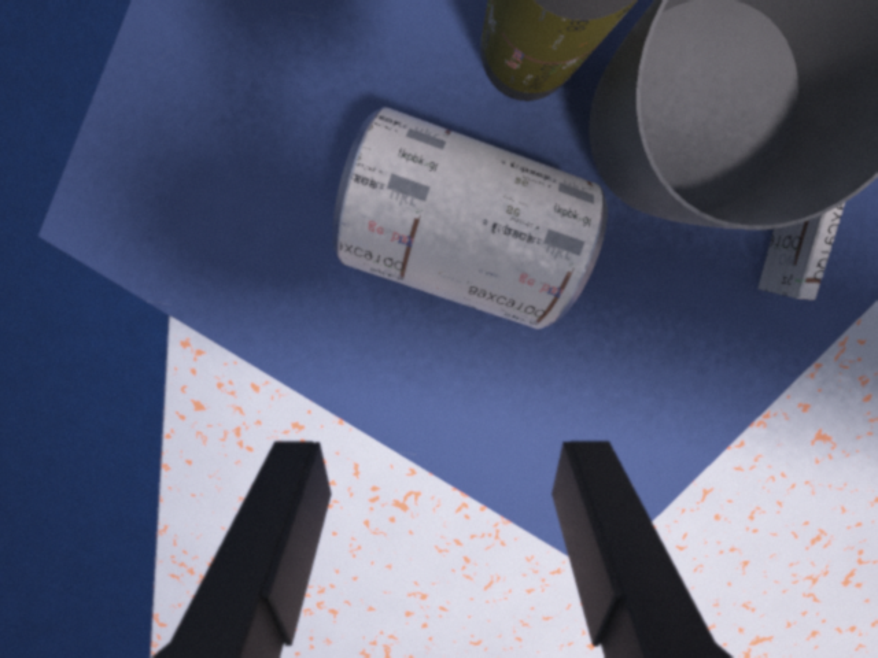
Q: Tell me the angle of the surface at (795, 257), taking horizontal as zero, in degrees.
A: About 90°.
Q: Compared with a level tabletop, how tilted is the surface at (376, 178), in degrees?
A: About 9°.
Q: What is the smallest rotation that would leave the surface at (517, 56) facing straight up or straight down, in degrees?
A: About 90°.
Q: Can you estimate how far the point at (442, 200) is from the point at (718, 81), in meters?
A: About 0.16 m.
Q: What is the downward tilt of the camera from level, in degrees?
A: About 74°.
